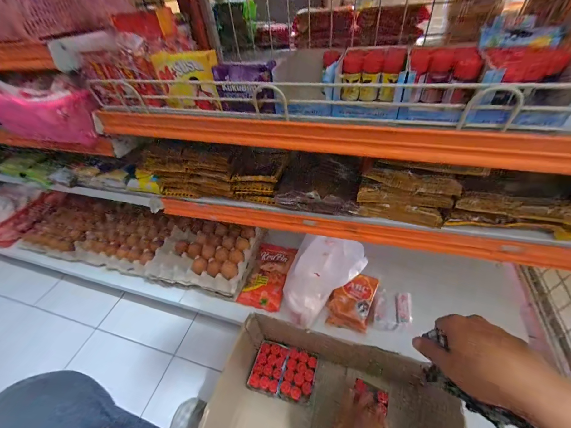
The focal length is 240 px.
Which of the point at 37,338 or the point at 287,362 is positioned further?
the point at 37,338

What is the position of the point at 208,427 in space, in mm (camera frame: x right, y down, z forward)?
(-172, 480, 546)

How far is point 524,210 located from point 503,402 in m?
0.262

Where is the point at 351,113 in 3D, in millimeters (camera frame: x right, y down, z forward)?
(82, -124, 299)

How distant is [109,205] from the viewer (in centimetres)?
91.2

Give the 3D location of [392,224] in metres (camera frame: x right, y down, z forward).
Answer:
(0.186, 0.018, 0.421)

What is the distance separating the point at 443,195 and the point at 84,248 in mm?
1086

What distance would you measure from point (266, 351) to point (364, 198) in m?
0.477

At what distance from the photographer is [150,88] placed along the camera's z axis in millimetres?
379

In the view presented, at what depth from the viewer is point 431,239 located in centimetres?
41.0

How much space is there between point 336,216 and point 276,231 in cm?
40.1

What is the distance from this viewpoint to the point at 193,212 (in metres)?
0.555

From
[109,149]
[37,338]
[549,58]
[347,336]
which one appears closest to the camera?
[549,58]

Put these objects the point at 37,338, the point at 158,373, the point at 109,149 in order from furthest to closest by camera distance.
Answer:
the point at 37,338, the point at 158,373, the point at 109,149

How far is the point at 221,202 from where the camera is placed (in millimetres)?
529

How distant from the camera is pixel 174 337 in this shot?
29.06 inches

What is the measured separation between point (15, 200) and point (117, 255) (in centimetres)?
57.0

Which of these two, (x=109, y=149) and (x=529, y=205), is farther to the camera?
(x=109, y=149)

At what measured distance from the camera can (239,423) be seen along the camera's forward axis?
0.564m

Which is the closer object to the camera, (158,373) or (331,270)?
(331,270)

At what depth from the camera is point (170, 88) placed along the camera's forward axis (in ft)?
1.187

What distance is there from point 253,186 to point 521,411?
430 mm

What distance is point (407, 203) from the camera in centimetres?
38.7
